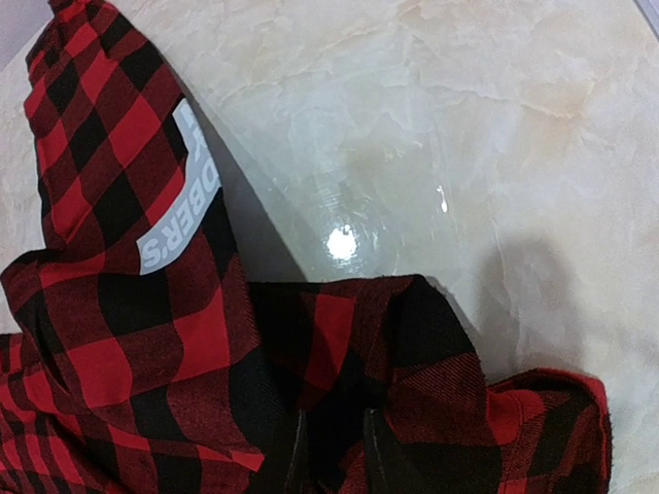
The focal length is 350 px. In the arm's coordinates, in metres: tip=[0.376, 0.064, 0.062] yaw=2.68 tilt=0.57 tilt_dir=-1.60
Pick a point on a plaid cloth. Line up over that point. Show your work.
Plaid cloth: at (154, 371)
Spot straight below the gripper: (357, 391)
Gap right in the image: about -0.095 m
Gap up in the image: about 0.000 m
Image right, in the arm's axes = (cos(yaw), sin(yaw)) = (cos(2.68), sin(2.68)) = (-0.895, 0.445)
Image up, in the arm's axes = (-sin(yaw), cos(yaw)) = (-0.445, -0.895)
Move = gap right * image right + gap up * image up = -0.095 * (-0.895, 0.445) + 0.000 * (-0.445, -0.895) = (0.085, -0.042) m
Target = tip + move = (0.376, 0.064) + (0.085, -0.042) = (0.461, 0.022) m
Distance to move = sqrt(0.085^2 + (-0.042)^2) = 0.095 m
Lined up before moving (within 0.02 m)? 0.095 >= 0.02, so no
